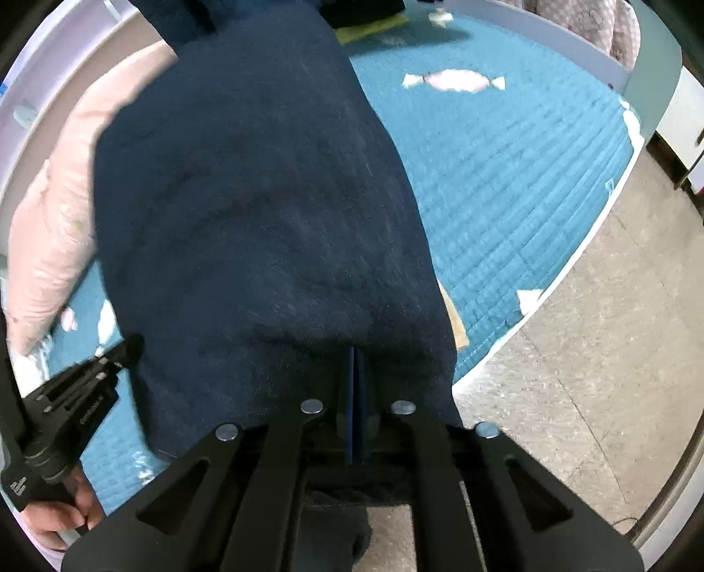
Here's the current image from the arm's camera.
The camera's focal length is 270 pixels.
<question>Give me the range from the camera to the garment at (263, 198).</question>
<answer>The camera is 15.0 centimeters from the garment at (263, 198).</answer>
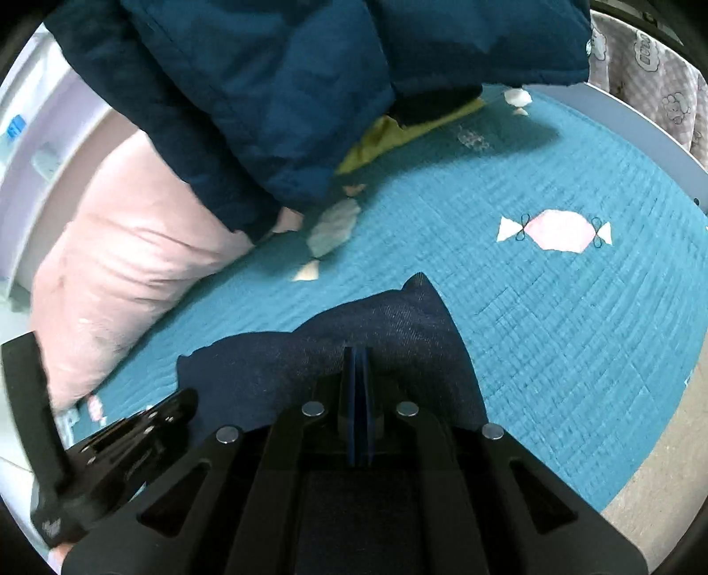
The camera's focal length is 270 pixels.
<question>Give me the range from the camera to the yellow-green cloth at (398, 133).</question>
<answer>The camera is 39.2 centimeters from the yellow-green cloth at (398, 133).</answer>
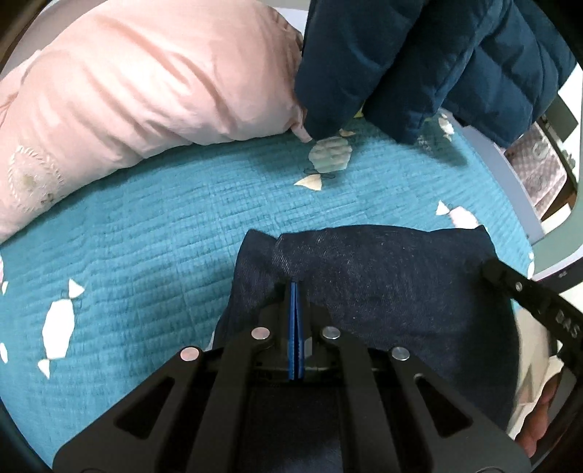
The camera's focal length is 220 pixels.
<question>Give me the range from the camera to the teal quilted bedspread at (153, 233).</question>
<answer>The camera is 23.6 centimeters from the teal quilted bedspread at (153, 233).</answer>
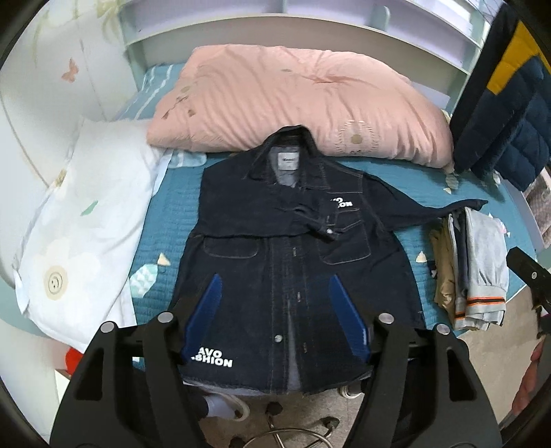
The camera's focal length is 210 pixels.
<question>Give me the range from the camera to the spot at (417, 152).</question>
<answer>The camera is 51.2 centimeters from the spot at (417, 152).</answer>
